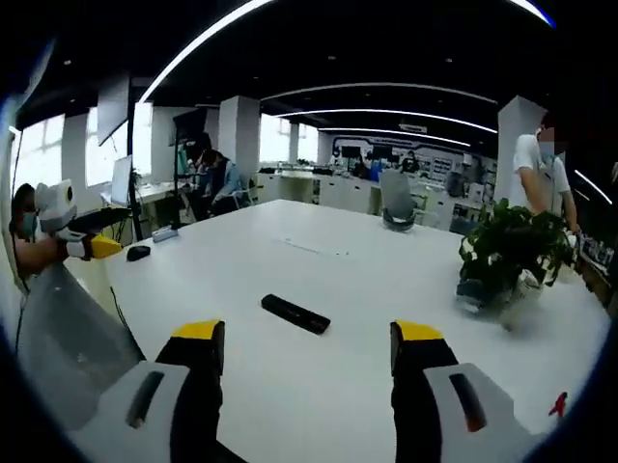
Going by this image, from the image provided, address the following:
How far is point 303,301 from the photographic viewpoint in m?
0.433

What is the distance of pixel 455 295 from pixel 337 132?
18.723 ft

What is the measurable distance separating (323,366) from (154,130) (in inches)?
188.15

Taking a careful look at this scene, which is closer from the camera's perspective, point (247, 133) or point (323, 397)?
point (323, 397)

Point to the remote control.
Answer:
[294,313]

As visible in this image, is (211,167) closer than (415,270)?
No

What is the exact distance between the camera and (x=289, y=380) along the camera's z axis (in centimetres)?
24.7

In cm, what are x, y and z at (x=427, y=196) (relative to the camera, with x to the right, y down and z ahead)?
(147.9, -44.6, 218.3)

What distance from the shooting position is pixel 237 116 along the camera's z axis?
341.8cm

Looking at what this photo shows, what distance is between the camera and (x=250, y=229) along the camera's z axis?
0.850 metres

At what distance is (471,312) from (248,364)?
51.0cm

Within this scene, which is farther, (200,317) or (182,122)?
(182,122)

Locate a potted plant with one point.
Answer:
[513,250]

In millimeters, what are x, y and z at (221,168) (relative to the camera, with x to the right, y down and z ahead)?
(-987, -736, 2114)

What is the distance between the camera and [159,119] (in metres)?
2.956

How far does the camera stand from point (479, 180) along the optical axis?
311.7cm

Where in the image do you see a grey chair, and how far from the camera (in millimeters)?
(397,208), 1503 millimeters

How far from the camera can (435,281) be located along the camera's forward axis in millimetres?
501

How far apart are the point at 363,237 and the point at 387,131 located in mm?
5079

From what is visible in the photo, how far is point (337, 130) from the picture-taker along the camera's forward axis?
522.1 centimetres
